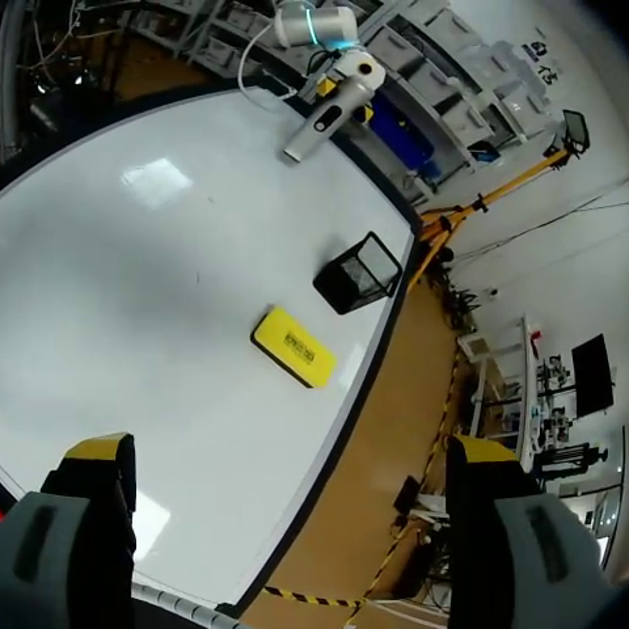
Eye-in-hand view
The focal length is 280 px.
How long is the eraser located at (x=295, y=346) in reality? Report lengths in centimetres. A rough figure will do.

12

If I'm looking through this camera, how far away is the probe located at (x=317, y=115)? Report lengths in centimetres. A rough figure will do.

34

